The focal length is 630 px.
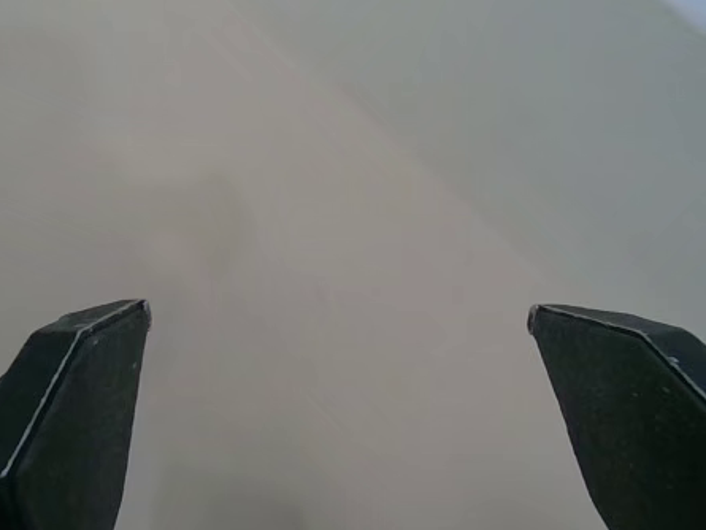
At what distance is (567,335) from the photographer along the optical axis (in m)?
0.097

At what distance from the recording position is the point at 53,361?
0.069 meters

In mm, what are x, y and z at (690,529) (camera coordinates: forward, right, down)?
(72, 37, 29)

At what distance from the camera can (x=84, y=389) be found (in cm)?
7.2

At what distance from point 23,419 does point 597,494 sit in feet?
0.245

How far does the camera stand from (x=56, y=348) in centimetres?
7.1

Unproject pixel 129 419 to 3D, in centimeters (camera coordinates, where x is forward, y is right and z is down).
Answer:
(9.3, -3.4, 2.4)

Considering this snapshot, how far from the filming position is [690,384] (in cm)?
7.2

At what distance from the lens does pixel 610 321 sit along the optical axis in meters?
0.087

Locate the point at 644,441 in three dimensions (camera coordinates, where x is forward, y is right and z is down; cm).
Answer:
(7.9, 3.5, 2.1)

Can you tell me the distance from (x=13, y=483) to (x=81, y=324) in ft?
0.084

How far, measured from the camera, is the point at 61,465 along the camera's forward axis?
65 mm

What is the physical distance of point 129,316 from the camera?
9.3cm

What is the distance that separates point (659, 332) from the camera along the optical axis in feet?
0.260
